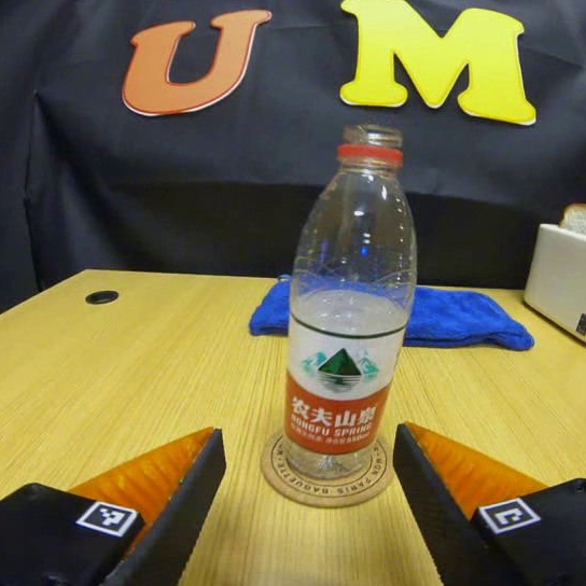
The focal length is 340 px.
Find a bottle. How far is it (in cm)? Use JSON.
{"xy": [352, 283], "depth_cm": 13.2}
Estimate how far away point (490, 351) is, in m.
0.34
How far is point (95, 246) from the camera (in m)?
0.56
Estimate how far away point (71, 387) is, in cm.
23.5
